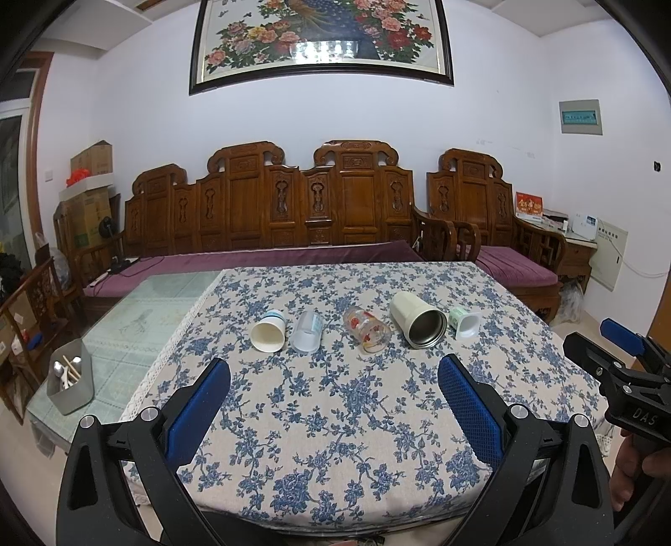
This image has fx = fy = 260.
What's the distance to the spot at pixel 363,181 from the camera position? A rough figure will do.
Estimated at 147 centimeters.
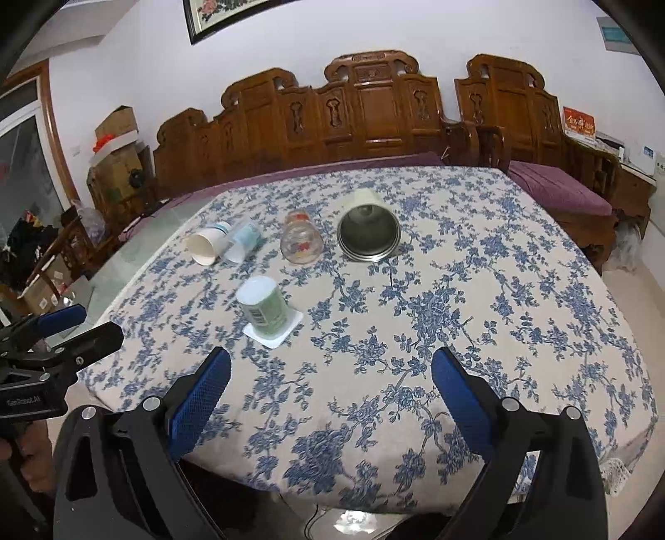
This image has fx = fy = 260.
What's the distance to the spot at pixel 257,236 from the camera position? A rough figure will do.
Estimated at 46 centimeters.
